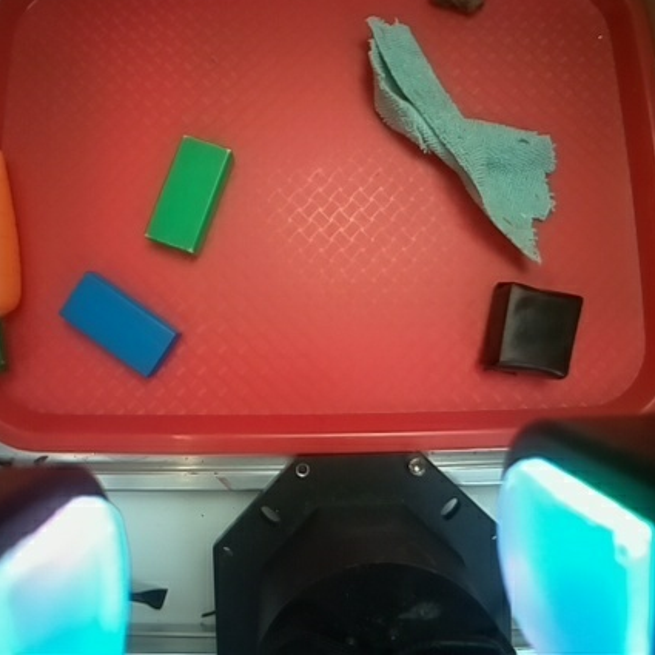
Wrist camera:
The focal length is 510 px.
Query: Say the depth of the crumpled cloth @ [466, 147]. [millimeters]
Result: 276 millimeters
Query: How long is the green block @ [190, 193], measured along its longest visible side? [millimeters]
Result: 61 millimeters
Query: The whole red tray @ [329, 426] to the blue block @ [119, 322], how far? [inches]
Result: 4.9 inches
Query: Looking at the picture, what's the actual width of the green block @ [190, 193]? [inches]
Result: 1.2 inches
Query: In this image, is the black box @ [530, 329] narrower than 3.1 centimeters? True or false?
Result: False
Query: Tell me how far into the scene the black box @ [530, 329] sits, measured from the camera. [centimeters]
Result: 26.7 centimeters
